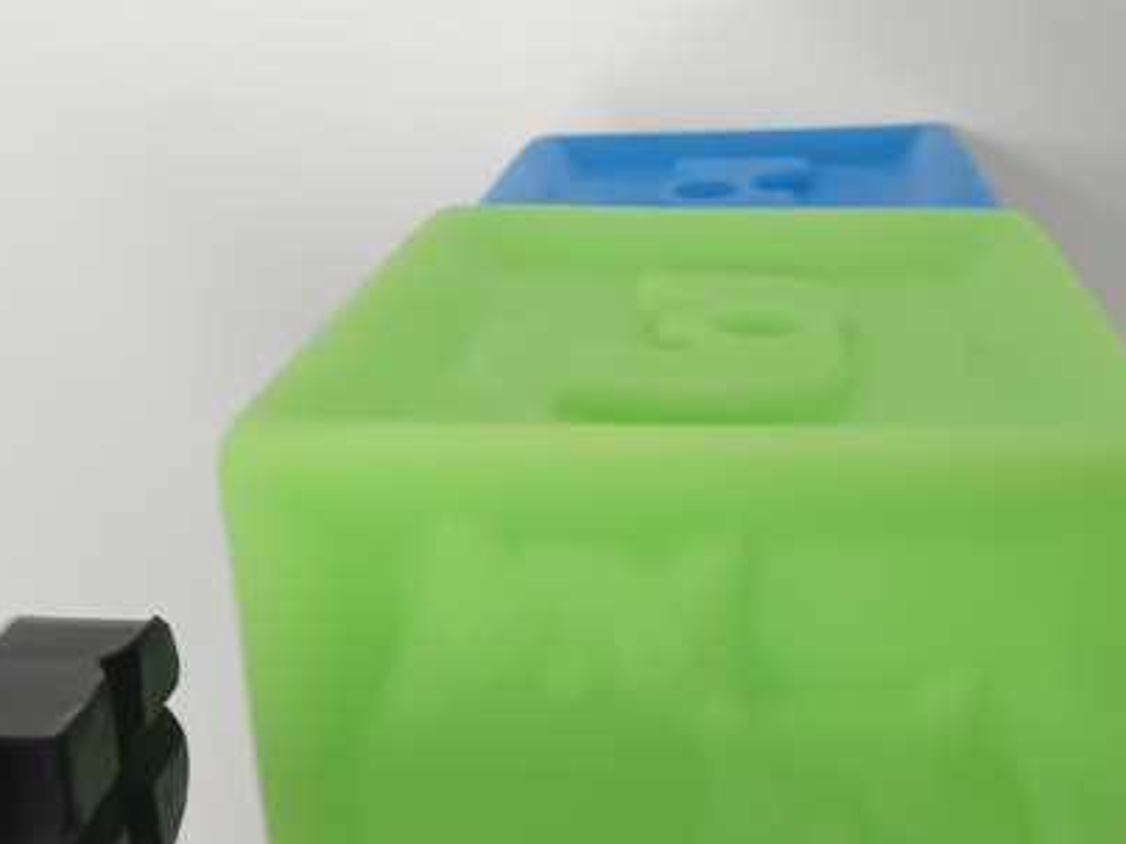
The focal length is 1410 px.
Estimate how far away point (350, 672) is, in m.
0.083
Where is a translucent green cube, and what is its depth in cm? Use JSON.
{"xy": [708, 565], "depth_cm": 8.2}
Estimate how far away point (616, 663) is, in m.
0.084
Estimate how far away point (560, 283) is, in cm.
10.9
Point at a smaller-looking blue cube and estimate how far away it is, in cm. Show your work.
Position in the image: (870, 163)
Edge pixels: (509, 166), (976, 166)
Apparent size = 976 - 509 = 467 px
True size ~ 5.3 cm
Depth = focal length * true size / apparent size = 1410 * 5.3 / 467 = 16.0 cm
